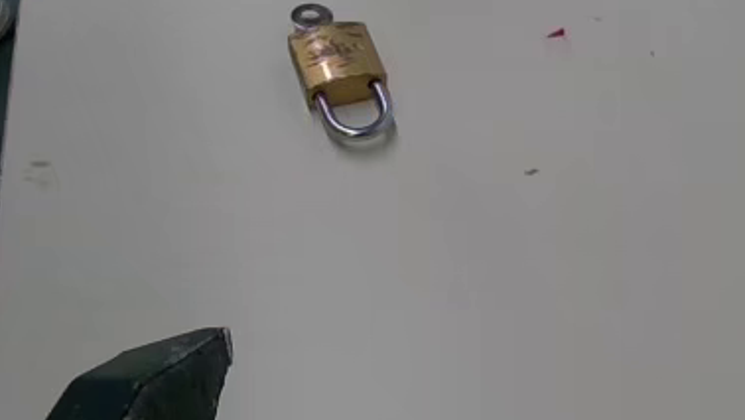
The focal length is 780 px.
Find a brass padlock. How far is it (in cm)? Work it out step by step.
Pixel: (339, 70)
Opposite edges: (303, 84), (379, 57)
Span in pixels = √((379 - 303)² + (84 - 57)²) = 81 px
True span ≈ 2.3 cm
Distance = focal length × true span / span in pixels = 780 × 2.3 / 81 = 22.1 cm
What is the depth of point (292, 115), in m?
0.222
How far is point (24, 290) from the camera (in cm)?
19.3
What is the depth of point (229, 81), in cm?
22.7
